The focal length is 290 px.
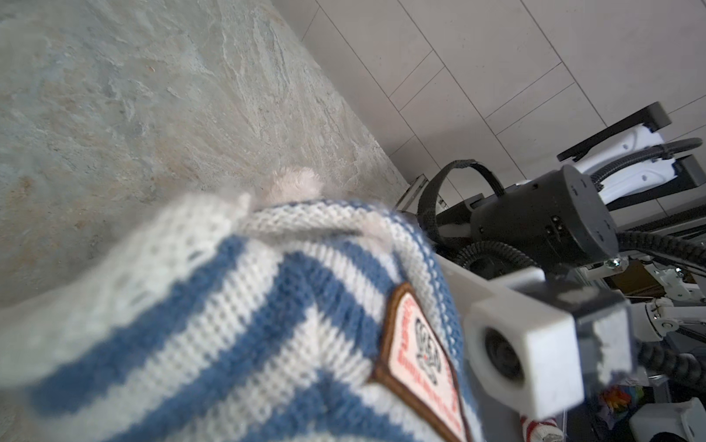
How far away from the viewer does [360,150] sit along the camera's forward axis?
2.053ft

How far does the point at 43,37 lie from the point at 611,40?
77.7 cm

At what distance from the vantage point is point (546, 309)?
0.114m

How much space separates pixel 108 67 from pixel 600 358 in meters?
0.535

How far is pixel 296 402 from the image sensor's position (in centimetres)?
5.7

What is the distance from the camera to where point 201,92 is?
435 mm

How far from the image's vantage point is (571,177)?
19.7 centimetres

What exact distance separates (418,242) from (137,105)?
439mm

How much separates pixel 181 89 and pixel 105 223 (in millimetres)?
222

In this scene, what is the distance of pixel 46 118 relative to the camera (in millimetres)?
295

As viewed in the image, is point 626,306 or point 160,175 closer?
point 626,306

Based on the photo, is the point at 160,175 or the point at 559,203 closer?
the point at 559,203

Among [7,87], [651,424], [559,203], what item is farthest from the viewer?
[651,424]

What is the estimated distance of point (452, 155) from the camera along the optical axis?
68.4cm

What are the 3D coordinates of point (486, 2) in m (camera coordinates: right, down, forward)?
(0.217, -0.339, 0.541)

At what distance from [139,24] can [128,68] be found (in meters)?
0.086

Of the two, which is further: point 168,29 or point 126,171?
point 168,29

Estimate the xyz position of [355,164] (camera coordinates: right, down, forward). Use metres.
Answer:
(0.000, -0.103, 0.598)

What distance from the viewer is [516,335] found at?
110 mm

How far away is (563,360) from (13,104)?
50.2cm

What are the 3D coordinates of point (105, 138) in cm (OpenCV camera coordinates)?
(-30.2, -9.4, 32.6)

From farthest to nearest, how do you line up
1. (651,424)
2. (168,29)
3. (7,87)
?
(651,424), (168,29), (7,87)

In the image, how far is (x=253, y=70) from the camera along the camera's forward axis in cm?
51.9
